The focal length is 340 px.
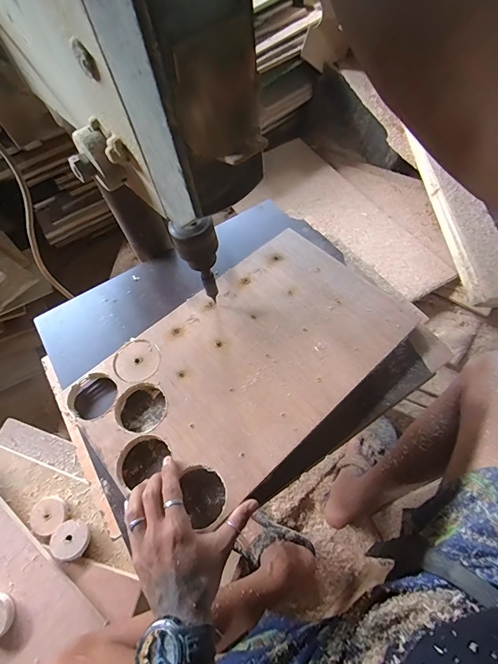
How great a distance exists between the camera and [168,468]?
392 millimetres

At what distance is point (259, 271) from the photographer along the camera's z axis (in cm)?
56.7

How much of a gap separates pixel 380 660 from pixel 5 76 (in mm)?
802

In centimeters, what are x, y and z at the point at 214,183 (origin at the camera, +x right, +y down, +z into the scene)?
(-2.4, -10.3, 23.8)

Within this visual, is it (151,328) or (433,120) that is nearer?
(433,120)

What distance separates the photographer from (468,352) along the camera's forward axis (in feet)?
2.693

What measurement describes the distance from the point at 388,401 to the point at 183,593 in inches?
12.73

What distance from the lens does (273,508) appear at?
809 millimetres

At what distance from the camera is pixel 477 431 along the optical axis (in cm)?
50.1

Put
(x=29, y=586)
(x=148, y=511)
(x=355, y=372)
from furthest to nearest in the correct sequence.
(x=29, y=586), (x=355, y=372), (x=148, y=511)

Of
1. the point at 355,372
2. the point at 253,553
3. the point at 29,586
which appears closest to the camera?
the point at 355,372

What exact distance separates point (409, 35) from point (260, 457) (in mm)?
389

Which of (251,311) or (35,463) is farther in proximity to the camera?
(35,463)

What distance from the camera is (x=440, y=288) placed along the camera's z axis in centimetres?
88.0

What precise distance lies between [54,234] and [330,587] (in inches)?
52.80

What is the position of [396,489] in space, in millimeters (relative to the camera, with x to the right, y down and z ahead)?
(278, 295, 647)

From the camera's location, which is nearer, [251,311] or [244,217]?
[251,311]

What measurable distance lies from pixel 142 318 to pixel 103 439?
0.198m

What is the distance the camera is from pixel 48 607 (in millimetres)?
576

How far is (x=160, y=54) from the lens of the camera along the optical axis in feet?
0.544

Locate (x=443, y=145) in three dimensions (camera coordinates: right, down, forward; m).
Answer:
(0.111, -0.106, 0.196)

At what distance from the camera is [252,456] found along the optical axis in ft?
1.352

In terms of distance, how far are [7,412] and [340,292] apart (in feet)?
3.112
